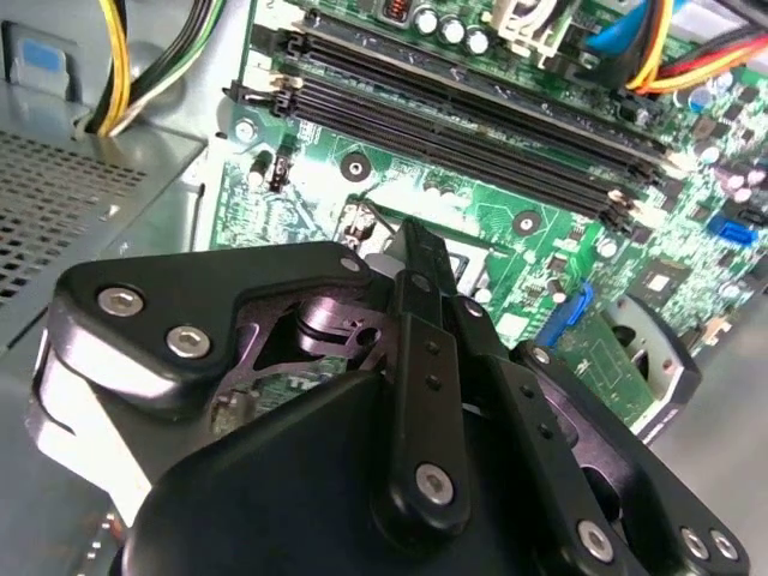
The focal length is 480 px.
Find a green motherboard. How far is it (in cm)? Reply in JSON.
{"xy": [303, 180], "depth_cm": 19.0}
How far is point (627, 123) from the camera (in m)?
0.177
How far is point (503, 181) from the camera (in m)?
0.185
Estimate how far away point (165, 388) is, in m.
0.066
